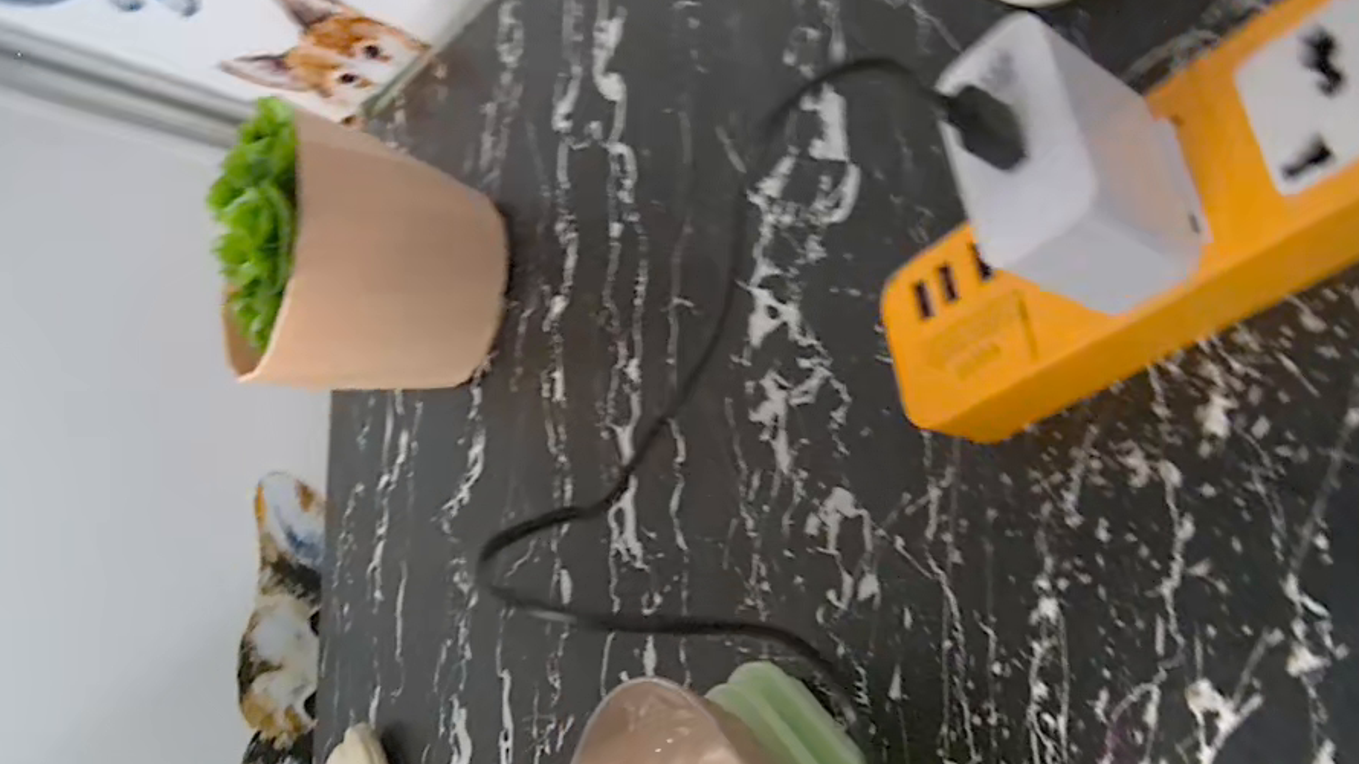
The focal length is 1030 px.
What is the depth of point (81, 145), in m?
0.769
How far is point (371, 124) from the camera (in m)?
0.749
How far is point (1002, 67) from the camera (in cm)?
22.7
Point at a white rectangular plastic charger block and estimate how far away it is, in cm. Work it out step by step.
Location: (1087, 217)
Edges: (1015, 14), (1119, 313)
Size in pixels = √((1119 - 1015)² + (313 - 14)²) = 317 px
True size ≈ 6.9 cm
Distance from the camera = focal length × true size / size in pixels = 1030 × 6.9 / 317 = 22.4 cm
